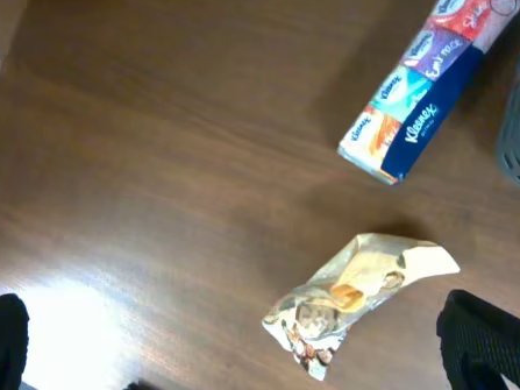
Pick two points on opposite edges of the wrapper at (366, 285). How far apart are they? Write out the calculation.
Real size ≈ 17.2 cm
Edge pixels: (286, 349), (423, 241)
Size in the image = √((423 − 286)² + (349 − 241)²) = 174 px
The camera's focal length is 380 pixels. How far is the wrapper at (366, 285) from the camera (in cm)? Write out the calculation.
Distance = focal length × real size ÷ size in the image = 380 × 17.2 ÷ 174 = 37.6 cm
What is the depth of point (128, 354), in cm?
46.1
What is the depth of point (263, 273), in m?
0.446
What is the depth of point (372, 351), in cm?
41.5
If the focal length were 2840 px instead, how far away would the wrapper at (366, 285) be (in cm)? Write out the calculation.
Distance = focal length × real size ÷ size in the image = 2840 × 17.2 ÷ 174 = 280.7 cm
